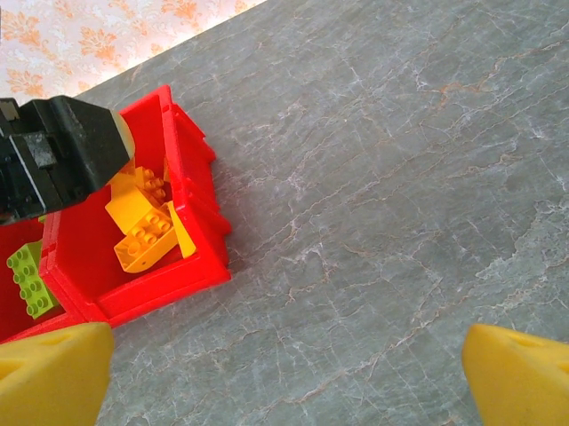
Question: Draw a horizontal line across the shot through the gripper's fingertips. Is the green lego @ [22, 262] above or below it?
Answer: Above.

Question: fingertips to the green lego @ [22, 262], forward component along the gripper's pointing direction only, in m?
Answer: 0.19 metres.

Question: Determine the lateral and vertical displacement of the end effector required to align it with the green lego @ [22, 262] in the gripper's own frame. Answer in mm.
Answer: Left 237 millimetres, then down 104 millimetres.

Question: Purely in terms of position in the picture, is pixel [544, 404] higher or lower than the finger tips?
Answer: Lower.

